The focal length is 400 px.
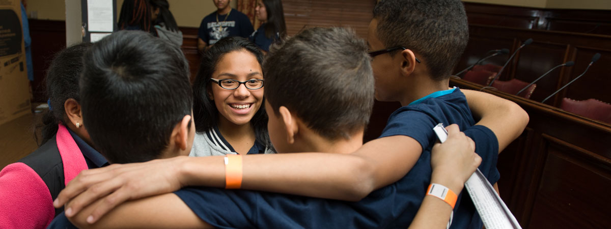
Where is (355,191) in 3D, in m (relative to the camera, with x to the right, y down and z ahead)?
(0.10, 0.15, 0.78)

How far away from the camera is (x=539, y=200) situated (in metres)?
2.35

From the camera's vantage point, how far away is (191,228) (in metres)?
0.73

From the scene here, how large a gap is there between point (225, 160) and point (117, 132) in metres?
0.23

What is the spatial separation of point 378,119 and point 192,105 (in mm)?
3089

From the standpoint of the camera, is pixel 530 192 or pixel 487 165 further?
pixel 530 192

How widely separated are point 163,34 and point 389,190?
13.4 feet

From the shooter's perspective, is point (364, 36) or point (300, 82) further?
point (364, 36)

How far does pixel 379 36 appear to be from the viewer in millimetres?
1390

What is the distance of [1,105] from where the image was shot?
13.1ft

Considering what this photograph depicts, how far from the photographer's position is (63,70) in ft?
3.86

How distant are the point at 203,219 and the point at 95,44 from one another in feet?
1.36

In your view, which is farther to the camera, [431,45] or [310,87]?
[431,45]

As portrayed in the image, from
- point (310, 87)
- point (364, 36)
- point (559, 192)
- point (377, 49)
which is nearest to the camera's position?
point (310, 87)

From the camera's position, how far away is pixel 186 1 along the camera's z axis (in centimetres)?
653

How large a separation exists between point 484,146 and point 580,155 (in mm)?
1437

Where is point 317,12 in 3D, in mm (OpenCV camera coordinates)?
(212, -1734, 6828)

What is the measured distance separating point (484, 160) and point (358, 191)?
504 mm

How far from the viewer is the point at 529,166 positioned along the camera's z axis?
7.97 feet

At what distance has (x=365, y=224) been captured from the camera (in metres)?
0.83

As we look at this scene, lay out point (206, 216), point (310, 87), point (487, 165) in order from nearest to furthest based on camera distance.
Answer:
point (206, 216), point (310, 87), point (487, 165)

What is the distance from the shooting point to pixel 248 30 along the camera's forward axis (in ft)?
15.0

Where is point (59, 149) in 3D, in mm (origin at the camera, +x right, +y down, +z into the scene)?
(-677, 98, 1108)
